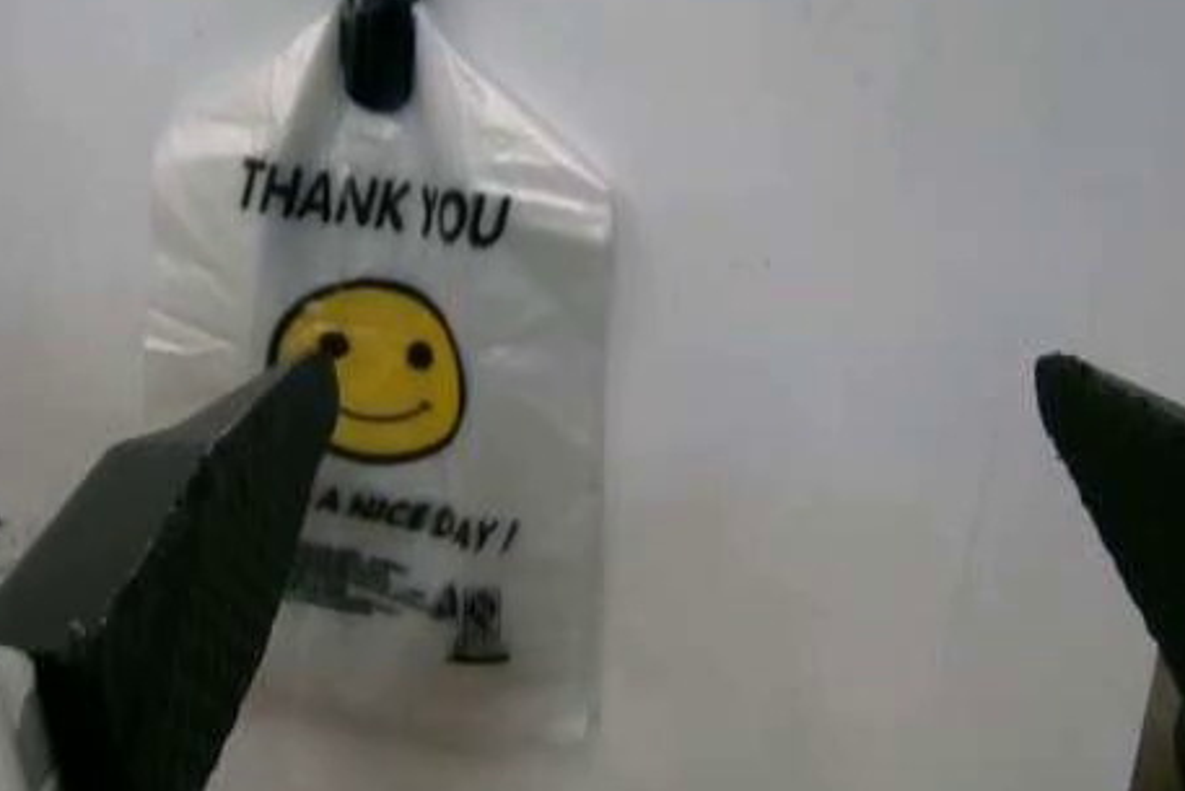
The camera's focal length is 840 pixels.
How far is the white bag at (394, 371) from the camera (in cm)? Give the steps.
Actual span ≈ 29.8 cm
Endpoints: (145, 363), (604, 378)
Span in pixels = √((604 − 145)² + (378 − 363)²) = 459 px
Depth = focal length × actual span / span in pixels = 840 × 29.8 / 459 = 54.5 cm
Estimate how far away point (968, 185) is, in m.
0.49
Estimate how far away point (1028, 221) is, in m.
0.49
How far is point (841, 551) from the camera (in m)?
0.53
